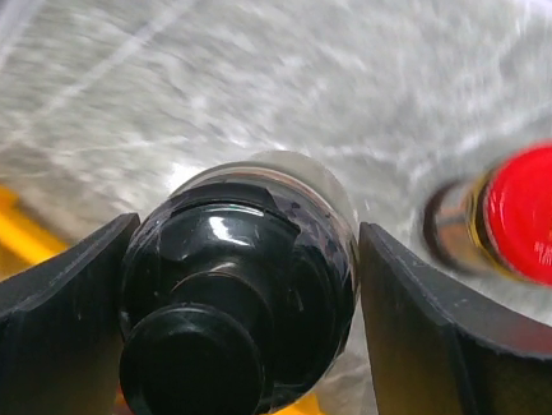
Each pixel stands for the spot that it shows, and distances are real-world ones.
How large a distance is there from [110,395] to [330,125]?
10.87 inches

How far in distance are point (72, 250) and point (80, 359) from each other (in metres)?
0.025

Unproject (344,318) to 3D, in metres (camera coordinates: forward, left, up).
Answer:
(0.118, -0.016, -0.025)

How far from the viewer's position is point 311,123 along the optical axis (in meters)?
0.365

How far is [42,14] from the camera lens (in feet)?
1.241

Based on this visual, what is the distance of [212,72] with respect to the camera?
0.370 meters

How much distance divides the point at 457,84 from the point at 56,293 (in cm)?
34.1

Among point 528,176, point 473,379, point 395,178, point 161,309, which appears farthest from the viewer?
point 395,178

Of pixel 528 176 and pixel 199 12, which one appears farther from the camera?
pixel 199 12

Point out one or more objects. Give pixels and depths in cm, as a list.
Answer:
- black-capped bottle (237, 298): 9.6 cm

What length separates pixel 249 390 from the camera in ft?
0.285

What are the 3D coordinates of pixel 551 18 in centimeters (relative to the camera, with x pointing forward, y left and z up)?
(36.5, -20.8, 14.2)

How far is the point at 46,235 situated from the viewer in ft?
1.192

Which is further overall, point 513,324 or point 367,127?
point 367,127

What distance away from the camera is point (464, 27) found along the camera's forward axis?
36.7 cm

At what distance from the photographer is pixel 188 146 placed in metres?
0.366

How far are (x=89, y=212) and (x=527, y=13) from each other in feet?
1.177

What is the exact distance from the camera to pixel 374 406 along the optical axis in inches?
13.71
